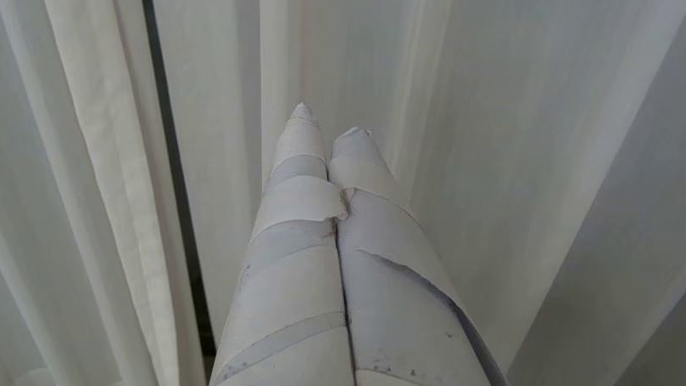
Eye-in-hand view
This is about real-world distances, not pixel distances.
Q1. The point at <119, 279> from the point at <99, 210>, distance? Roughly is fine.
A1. ~0.13 meters

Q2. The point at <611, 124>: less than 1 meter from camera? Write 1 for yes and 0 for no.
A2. 1

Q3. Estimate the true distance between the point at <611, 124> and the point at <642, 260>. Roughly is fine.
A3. ~0.28 meters

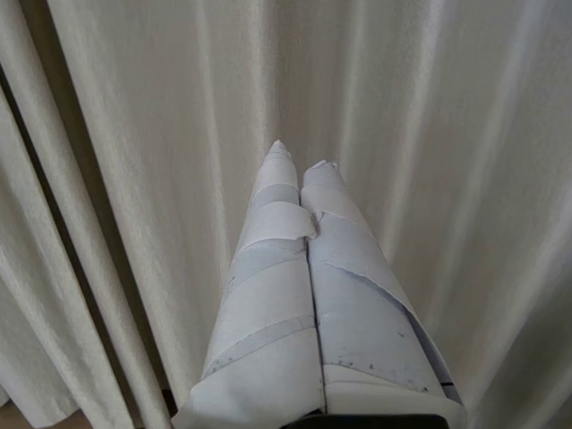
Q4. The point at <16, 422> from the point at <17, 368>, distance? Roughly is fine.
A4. ~0.36 meters

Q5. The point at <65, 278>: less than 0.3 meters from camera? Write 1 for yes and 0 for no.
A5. 0

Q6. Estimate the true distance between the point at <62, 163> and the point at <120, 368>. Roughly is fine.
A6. ~0.49 meters

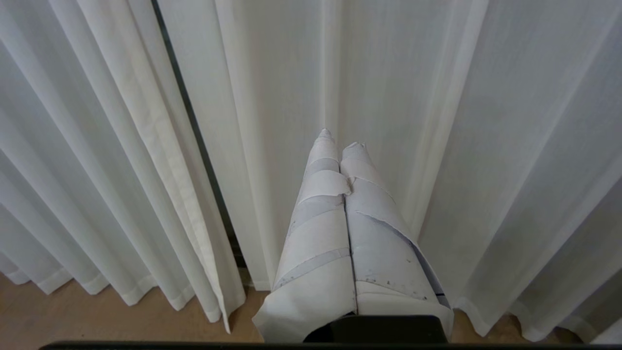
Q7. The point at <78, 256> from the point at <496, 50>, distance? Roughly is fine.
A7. ~1.38 meters

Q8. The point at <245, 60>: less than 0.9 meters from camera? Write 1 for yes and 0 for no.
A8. 1

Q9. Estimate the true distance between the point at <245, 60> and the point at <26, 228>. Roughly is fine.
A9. ~1.05 meters

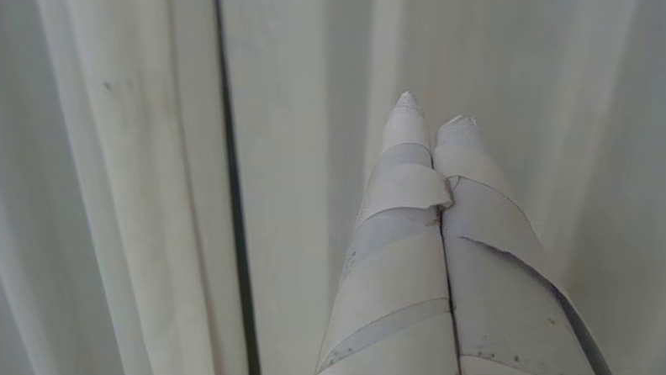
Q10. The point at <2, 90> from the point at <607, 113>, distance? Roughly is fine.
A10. ~0.57 meters

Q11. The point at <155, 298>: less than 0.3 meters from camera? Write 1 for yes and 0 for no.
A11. 0

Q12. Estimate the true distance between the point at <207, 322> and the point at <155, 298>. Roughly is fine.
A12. ~0.07 meters

